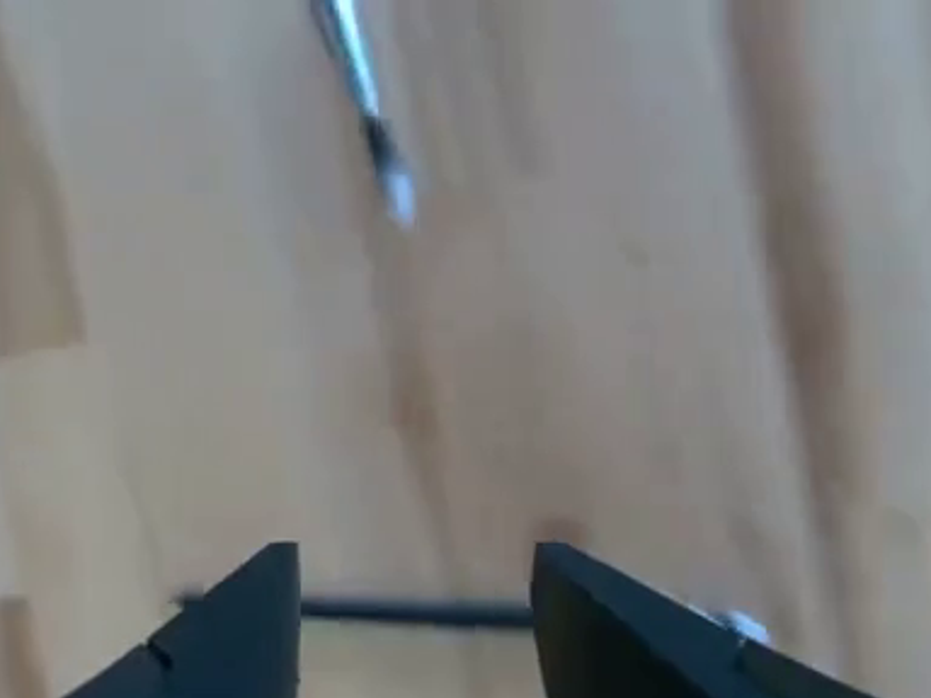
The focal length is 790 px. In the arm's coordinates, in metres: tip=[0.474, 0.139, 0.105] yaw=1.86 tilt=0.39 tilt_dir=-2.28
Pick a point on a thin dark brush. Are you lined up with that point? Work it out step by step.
Thin dark brush: pixel (398, 614)
Spot straight below the gripper: (479, 490)
Error right in the image ≈ -0.022 m
Error up in the image ≈ -0.034 m
Image right, in the arm's axes = (cos(yaw), sin(yaw)) = (cos(1.86), sin(1.86)) = (-0.285, 0.958)
Image up, in the arm's axes = (-sin(yaw), cos(yaw)) = (-0.958, -0.285)
Move = error right × image right + error up × image up = -0.022 × (-0.285, 0.958) + (-0.034) × (-0.958, -0.285) = (0.039, -0.011) m
Target = tip + move = (0.474, 0.139) + (0.039, -0.011) = (0.513, 0.128) m
Distance to move = √(0.039² + (-0.011)²) = 0.041 m
Lined up (within 0.02 m)? 0.041 ≥ 0.02, so no
